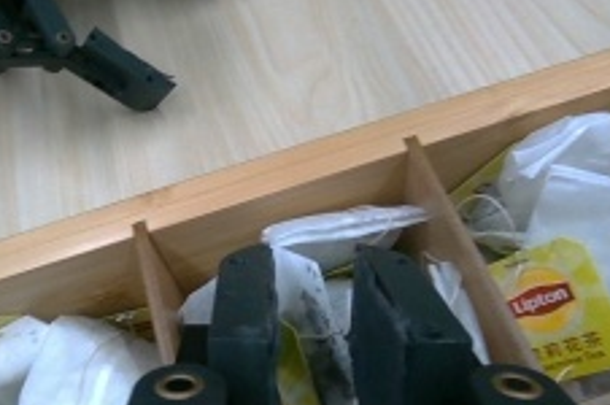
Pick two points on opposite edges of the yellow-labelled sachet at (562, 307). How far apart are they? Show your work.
Real size ≈ 3.0 cm
Opposite edges: (533, 249), (594, 370)
Apparent size = √((594 - 533)² + (370 - 249)²) = 136 px
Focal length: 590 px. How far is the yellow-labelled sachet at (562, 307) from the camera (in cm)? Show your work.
Depth = focal length · real size / apparent size = 590 · 3.0 / 136 = 13.0 cm
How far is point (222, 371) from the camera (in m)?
0.08
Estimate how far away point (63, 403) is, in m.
0.14
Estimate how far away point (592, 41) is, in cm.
24.8
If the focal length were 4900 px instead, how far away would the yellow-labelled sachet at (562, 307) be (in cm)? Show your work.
Depth = focal length · real size / apparent size = 4900 · 3.0 / 136 = 108.1 cm
